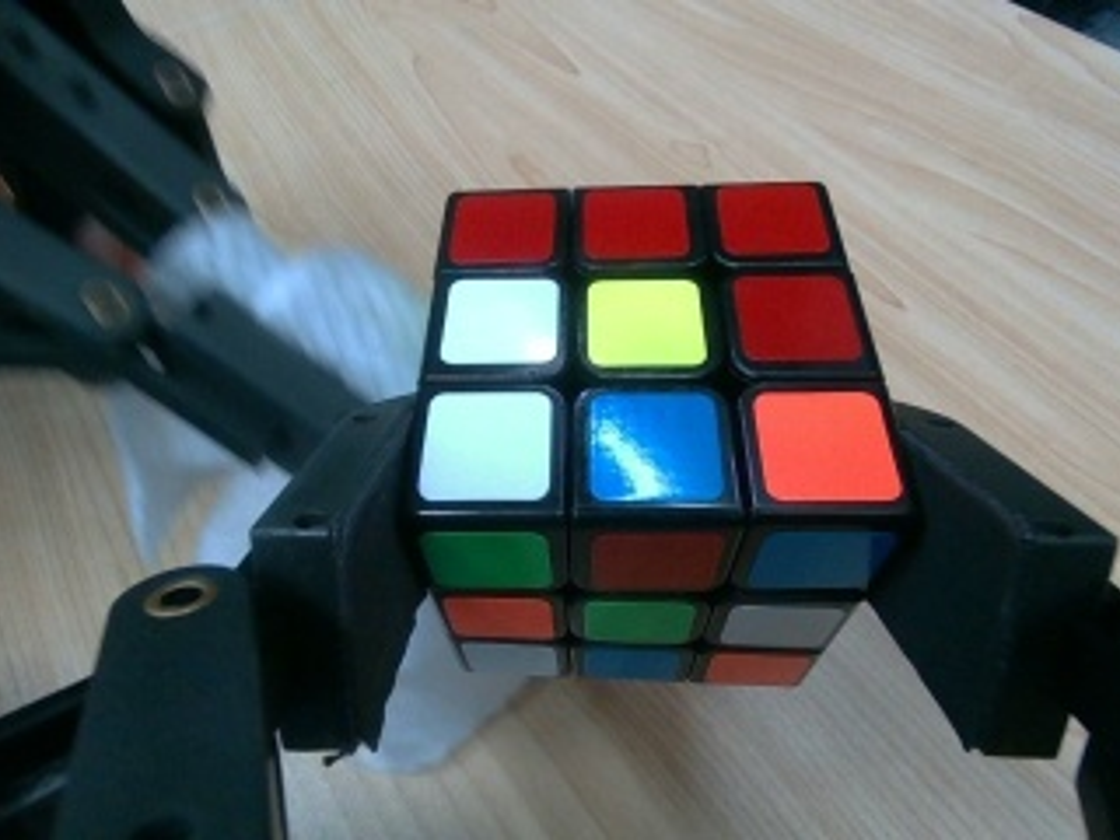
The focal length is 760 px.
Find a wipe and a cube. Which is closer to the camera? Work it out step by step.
Wipe: at (358, 313), depth: about 11.2 cm
Cube: at (649, 404), depth: about 7.7 cm
Compare the depths: 7.7 < 11.2
Closer: cube
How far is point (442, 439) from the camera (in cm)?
7.6
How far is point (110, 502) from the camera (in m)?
0.21
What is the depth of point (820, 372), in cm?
7.8
